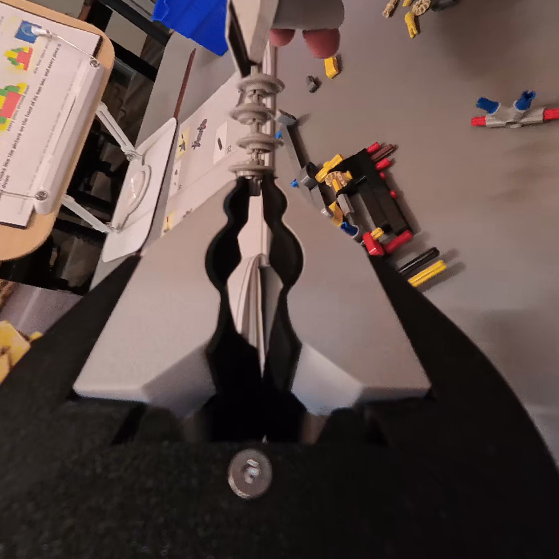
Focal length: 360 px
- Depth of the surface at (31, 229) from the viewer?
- 15 inches
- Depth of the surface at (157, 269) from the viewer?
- 4 inches
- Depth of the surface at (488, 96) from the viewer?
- 7 inches
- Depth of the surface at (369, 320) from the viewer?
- 3 inches
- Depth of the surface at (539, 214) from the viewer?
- 6 inches
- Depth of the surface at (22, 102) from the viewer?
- 15 inches
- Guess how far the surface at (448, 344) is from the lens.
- 3 inches
